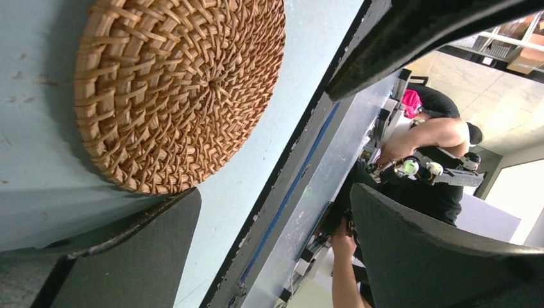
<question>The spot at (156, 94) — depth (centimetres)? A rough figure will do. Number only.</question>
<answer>9</answer>
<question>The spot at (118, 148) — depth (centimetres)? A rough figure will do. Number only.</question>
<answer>9</answer>
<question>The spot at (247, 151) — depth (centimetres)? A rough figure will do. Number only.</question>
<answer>19</answer>
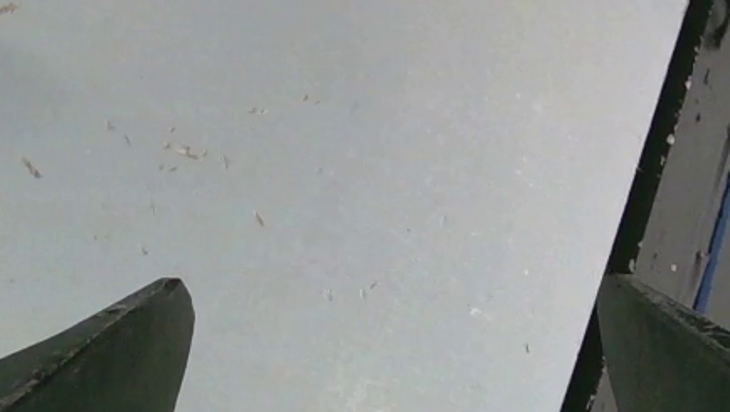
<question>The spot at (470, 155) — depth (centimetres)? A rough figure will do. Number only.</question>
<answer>26</answer>
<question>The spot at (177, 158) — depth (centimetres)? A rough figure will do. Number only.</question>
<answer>20</answer>
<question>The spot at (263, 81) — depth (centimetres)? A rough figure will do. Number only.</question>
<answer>21</answer>
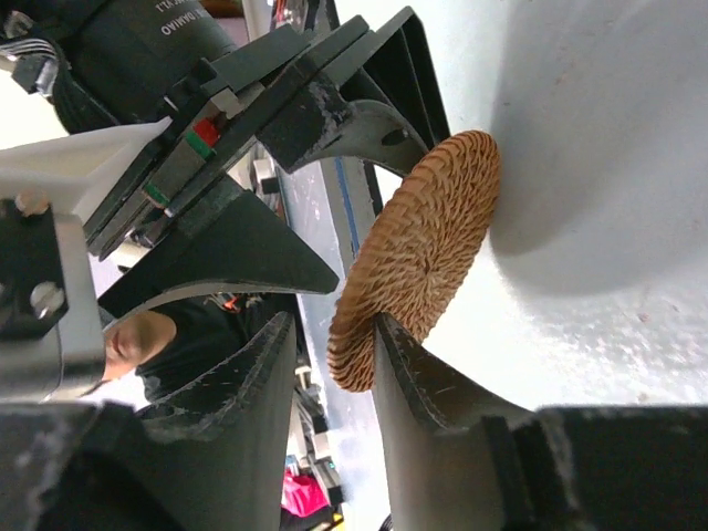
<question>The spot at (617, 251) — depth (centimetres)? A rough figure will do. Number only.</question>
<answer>14</answer>
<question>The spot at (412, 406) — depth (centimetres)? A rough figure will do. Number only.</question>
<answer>8</answer>
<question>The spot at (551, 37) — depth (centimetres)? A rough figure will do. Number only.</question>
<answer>15</answer>
